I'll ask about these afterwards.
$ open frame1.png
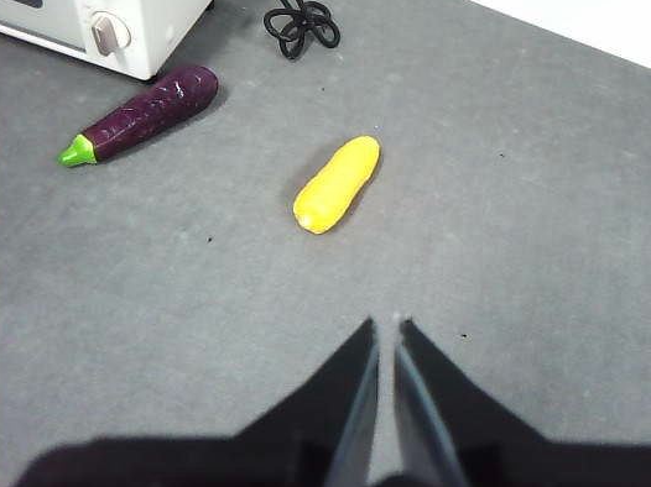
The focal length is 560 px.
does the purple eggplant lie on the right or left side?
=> Left
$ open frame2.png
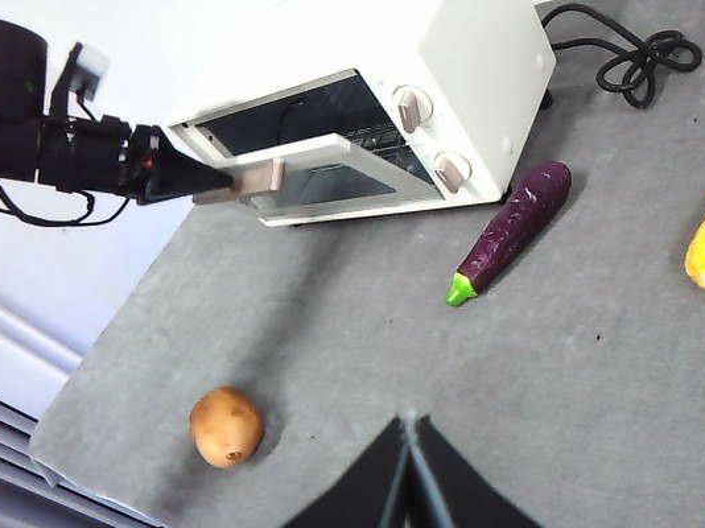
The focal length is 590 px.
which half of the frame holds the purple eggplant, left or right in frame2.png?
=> Right
